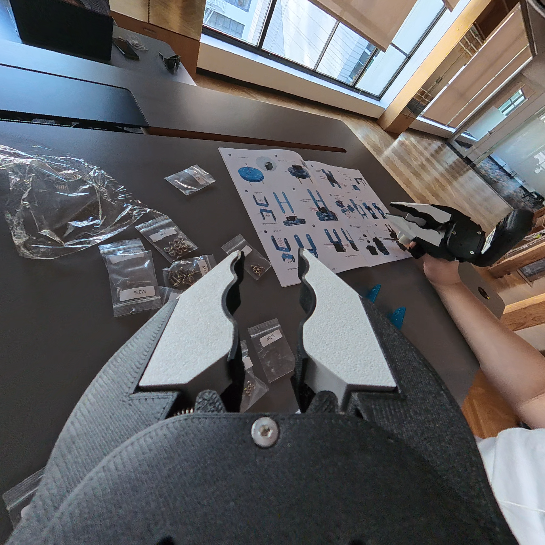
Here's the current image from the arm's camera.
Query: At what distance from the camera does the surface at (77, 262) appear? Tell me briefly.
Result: Maybe 218 millimeters.
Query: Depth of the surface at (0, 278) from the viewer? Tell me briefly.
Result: I'd say 188 millimeters.
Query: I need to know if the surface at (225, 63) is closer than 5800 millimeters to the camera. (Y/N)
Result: Y
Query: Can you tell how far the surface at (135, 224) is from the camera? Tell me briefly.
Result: Roughly 263 millimeters from the viewpoint.
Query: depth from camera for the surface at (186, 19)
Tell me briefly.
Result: 2117 millimeters, roughly.
